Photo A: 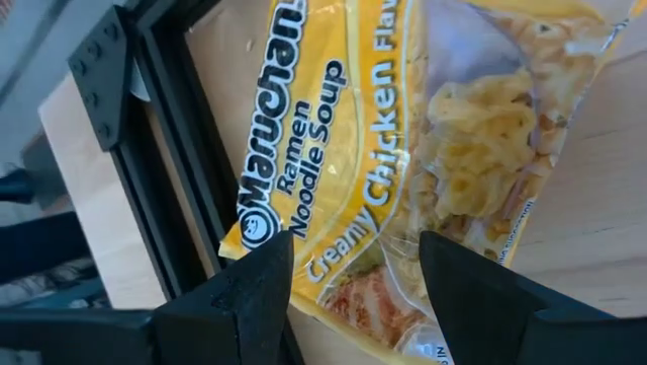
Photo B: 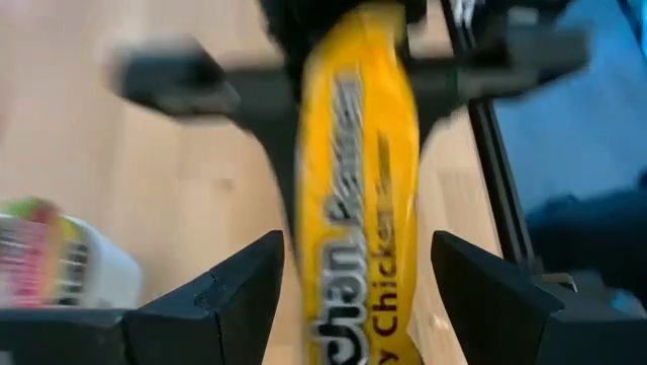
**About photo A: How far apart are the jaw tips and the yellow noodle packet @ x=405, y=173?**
3 centimetres

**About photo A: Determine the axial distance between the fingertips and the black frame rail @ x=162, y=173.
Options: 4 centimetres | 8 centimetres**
8 centimetres

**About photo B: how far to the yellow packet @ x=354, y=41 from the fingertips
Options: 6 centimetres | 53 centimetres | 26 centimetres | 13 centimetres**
6 centimetres

